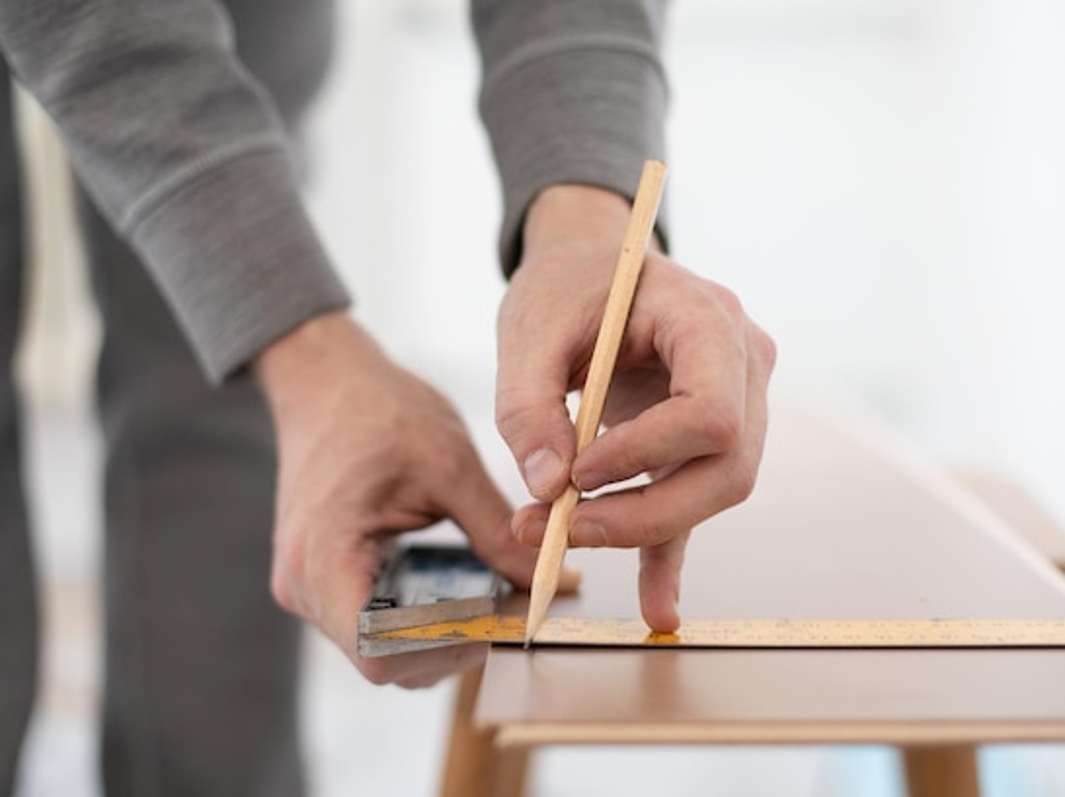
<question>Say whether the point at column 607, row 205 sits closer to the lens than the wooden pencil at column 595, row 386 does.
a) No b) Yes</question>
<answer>a</answer>
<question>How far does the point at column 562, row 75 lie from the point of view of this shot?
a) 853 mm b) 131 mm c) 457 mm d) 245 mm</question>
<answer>a</answer>
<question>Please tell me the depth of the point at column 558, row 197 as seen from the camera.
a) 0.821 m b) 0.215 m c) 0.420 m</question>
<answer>a</answer>
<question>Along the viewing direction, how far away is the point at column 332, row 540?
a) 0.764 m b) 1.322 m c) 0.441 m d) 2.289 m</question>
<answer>a</answer>
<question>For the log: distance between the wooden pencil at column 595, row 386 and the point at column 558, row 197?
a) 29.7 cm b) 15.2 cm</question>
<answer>b</answer>
